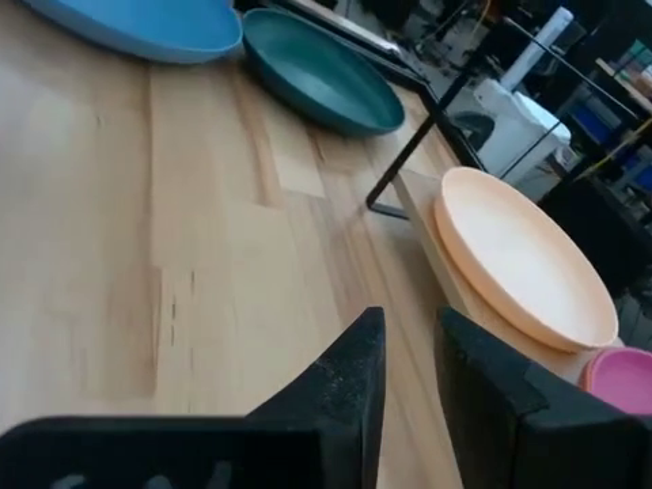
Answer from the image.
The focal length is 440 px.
Input: The plate at column 520, row 262 — depth?
A: 153.1 cm
B: 75.0 cm
C: 36.7 cm
D: 312.4 cm
Output: C
Input: How far do the fingertips need to slide left or right to match up with the plate at column 520, row 262?
A: 11.2 cm to the right
B: 11.2 cm to the left
Output: A
